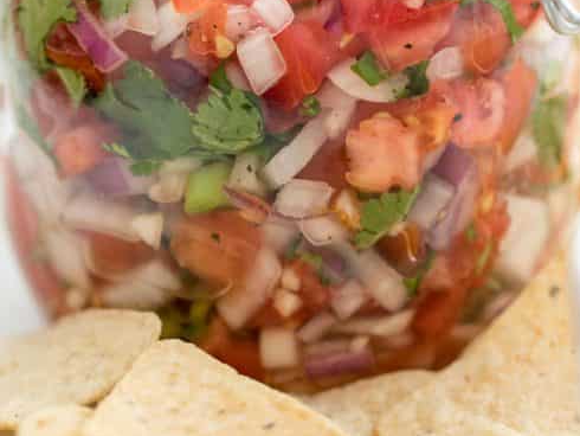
Checking: how far is the red onion piece @ (x=95, y=38) from my camera right now? Round it. Say it as you would aloud. -> fifty-one centimetres
What is the distance between the camera and pixel (x=75, y=114)? Round it. Say it as you would aloud. -> fifty-one centimetres
I'd like the distance from the camera to the diced white onion @ (x=363, y=88). Round it. Say it as you would aloud. -> fifty centimetres
Estimate the real-world distance between the diced white onion @ (x=363, y=88) and the red onion piece @ (x=95, y=38). Round it. Say it as you would aloud. -> five centimetres
Length of the straight line joining pixel (x=472, y=120) and pixel (x=535, y=295)? Round it. Say it as you would aloud. -> four centimetres
From where this photo was taken, how far away is pixel (x=31, y=8)? Round it. Say it as you would aloud. -> fifty-two centimetres
